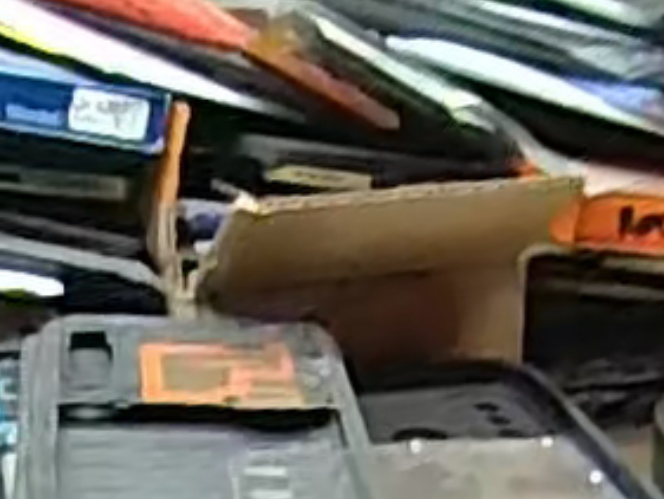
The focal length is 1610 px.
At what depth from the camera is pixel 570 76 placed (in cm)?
47.2

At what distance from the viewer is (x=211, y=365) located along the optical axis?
1.239ft

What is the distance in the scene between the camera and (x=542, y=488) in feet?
1.271

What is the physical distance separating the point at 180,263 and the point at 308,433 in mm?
77

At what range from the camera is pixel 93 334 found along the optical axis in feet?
1.286

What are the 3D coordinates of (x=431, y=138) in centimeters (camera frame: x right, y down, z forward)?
(2.7, -3.1, 45.2)

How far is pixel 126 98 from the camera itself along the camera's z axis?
40.3 centimetres

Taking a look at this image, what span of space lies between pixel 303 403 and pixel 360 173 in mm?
95

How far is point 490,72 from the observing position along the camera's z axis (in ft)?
1.578

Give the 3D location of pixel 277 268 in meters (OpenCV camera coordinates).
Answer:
(-0.014, 0.005, 0.408)

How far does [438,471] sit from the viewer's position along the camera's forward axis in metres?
0.390

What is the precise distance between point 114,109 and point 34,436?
0.095 meters

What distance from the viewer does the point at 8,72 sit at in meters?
0.392

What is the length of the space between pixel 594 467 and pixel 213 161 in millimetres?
135

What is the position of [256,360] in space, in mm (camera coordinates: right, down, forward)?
(-18, 26, 383)

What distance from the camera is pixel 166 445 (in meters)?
0.355

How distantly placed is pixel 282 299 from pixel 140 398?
79 mm
